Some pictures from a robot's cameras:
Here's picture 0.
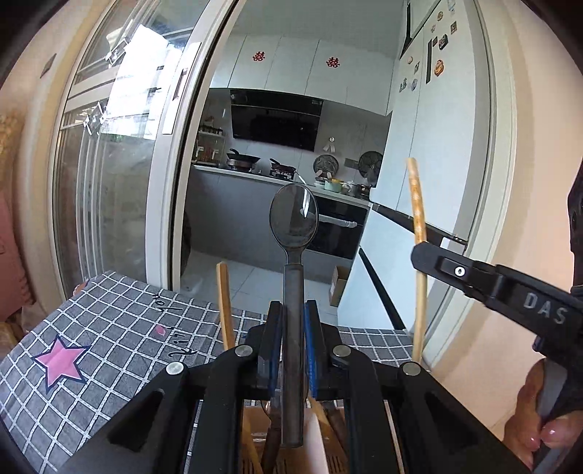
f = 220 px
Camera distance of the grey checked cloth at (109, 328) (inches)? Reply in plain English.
It's about 10.8 inches away.
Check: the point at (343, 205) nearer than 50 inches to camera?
no
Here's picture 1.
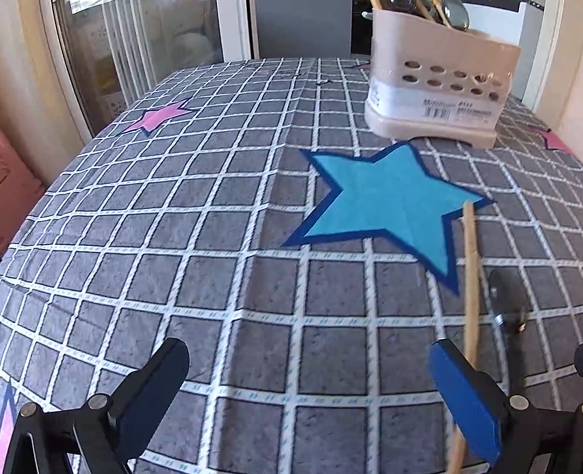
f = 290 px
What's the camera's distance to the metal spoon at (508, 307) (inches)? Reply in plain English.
Close to 5.4 inches.
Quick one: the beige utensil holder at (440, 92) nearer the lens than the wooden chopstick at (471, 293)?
no
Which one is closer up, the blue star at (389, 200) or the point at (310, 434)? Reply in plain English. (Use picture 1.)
The point at (310, 434).
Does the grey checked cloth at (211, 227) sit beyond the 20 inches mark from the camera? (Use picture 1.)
no
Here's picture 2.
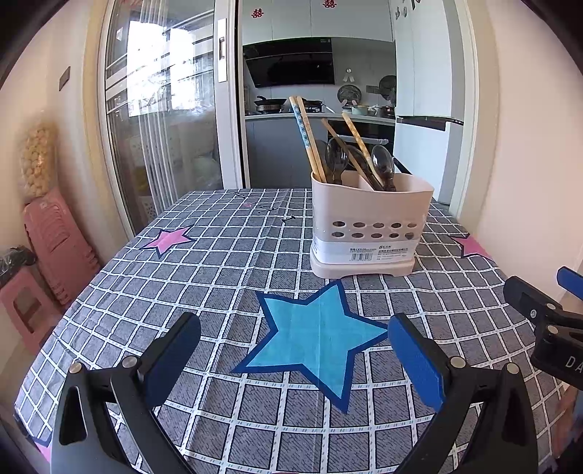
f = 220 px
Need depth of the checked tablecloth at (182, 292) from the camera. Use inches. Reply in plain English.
Somewhere near 11.1 inches.
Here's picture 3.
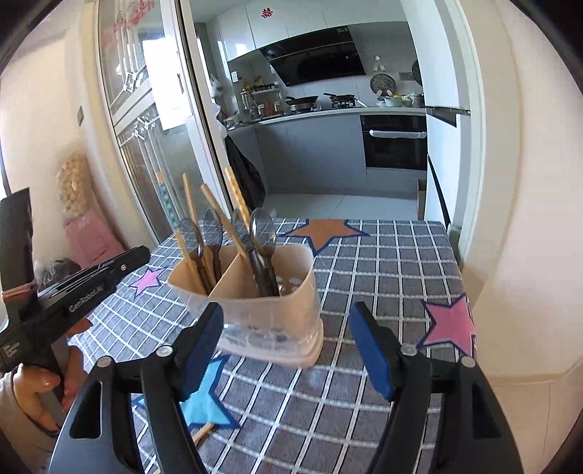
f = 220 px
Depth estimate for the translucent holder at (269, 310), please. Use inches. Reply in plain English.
7.2 inches from the camera.
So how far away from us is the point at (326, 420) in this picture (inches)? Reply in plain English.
The point at (326, 420) sits about 7.1 inches away.
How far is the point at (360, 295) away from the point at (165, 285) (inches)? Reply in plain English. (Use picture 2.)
Estimated: 10.8 inches.
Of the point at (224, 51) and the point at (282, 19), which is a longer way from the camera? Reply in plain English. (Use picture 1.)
The point at (282, 19), it's more distant.
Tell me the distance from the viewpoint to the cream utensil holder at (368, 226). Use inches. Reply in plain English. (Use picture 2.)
Around 10.1 inches.
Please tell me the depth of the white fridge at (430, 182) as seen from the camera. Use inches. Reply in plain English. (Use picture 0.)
Maybe 22.7 inches.
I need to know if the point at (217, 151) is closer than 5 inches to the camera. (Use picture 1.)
no
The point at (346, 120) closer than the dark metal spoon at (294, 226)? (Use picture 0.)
no
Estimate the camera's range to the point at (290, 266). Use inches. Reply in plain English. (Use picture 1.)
Estimated at 6.8 inches.
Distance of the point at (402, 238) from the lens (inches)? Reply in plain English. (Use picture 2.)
Its depth is about 10.6 inches.
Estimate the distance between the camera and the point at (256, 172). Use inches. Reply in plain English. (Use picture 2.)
About 82.2 inches.
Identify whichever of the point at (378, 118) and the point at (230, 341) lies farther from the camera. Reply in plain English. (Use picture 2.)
The point at (378, 118) lies farther out.
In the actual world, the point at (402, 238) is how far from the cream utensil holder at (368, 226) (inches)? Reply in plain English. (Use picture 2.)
approx 2.1 inches
